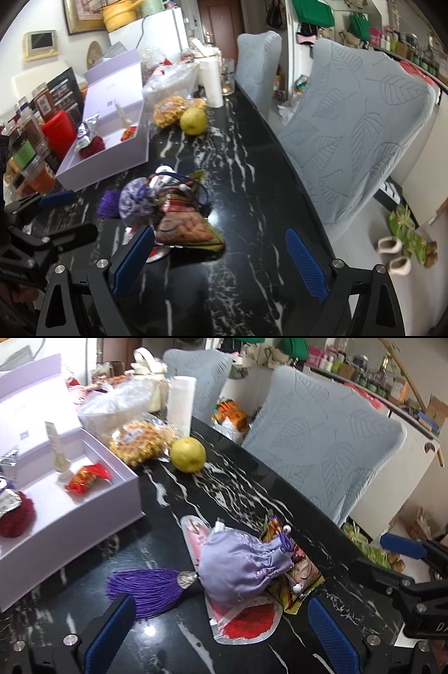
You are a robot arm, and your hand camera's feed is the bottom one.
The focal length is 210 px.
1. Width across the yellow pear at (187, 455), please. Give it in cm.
My estimate is 5.3 centimetres.
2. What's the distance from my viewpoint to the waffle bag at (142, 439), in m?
Its depth is about 0.293 metres.
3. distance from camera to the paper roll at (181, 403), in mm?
Approximately 342 millimetres.
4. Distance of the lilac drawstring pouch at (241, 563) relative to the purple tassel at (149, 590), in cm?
Roughly 9.1 centimetres.
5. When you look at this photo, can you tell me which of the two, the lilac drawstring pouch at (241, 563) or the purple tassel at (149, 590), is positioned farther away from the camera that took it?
Farther: the purple tassel
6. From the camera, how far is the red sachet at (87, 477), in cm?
Roughly 23.8 centimetres.
